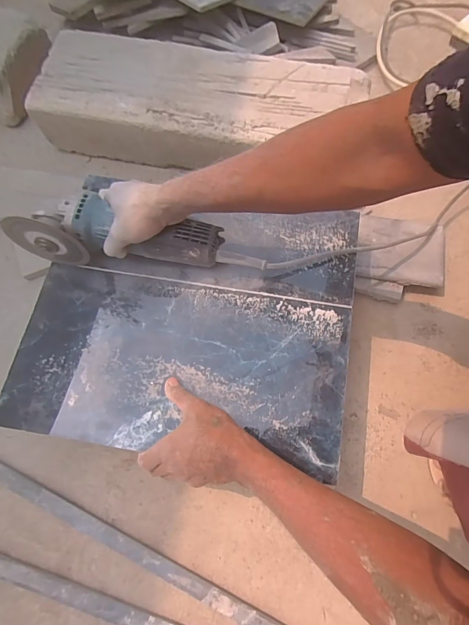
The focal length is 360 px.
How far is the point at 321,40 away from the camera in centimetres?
79.6

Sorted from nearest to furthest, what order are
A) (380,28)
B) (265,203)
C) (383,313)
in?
1. (265,203)
2. (383,313)
3. (380,28)

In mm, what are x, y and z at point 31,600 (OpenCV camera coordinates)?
(-282, 402, 480)

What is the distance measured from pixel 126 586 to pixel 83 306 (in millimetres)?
393

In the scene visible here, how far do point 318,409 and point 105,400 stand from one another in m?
0.273

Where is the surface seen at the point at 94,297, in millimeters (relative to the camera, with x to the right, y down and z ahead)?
(-196, -19, 516)

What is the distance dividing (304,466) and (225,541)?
0.184 meters

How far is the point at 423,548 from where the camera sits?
0.893 feet

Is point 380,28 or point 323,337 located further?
point 380,28

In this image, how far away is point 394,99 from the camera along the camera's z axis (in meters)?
0.293

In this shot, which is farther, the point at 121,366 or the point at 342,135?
the point at 121,366

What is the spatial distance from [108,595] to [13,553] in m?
0.151

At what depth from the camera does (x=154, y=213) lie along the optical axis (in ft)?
1.409

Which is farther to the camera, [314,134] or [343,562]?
[314,134]

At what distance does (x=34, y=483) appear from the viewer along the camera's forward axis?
530 mm

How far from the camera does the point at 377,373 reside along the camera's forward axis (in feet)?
1.839

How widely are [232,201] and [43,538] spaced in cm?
53.8

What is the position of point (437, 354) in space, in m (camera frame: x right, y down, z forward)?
(0.334, 0.069, 0.567)

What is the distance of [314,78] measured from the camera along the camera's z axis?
0.668 metres

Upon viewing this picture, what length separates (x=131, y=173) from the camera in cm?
75.5

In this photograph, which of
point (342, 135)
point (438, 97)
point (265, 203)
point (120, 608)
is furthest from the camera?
point (120, 608)

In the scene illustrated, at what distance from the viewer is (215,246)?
485 mm

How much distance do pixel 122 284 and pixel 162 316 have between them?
7.8 centimetres
